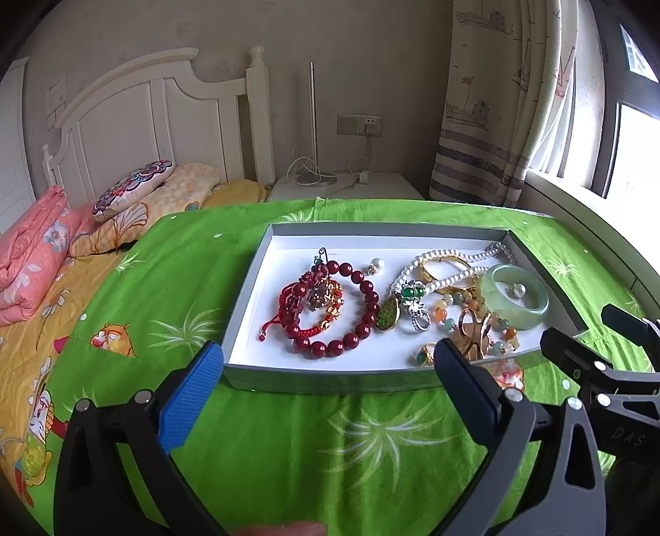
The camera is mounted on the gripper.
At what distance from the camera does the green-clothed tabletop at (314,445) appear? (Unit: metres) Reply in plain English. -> The green-clothed tabletop at (314,445) sits 0.123 metres from the camera.
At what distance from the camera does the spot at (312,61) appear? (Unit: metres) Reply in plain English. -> The spot at (312,61) sits 0.725 metres from the camera.
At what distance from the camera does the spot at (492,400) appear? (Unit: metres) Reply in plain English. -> The spot at (492,400) sits 0.062 metres from the camera.
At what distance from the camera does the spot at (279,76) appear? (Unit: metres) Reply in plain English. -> The spot at (279,76) sits 0.758 metres from the camera.
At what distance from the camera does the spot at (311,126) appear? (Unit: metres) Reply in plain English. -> The spot at (311,126) sits 0.894 metres from the camera.
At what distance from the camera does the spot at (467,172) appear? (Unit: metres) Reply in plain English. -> The spot at (467,172) sits 0.672 metres from the camera.
